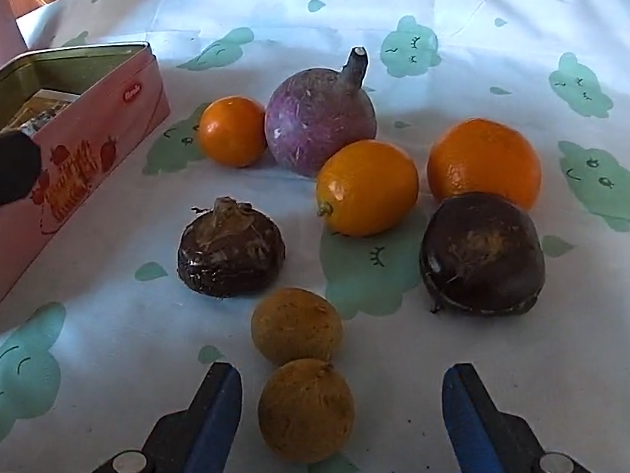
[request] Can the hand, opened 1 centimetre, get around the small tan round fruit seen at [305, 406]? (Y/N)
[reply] N.
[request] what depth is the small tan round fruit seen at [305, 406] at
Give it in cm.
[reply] Around 11.5 centimetres.
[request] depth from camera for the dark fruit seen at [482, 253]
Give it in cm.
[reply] Around 14.2 centimetres.
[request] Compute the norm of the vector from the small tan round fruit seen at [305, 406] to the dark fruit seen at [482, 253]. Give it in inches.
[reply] Around 2.8 inches.
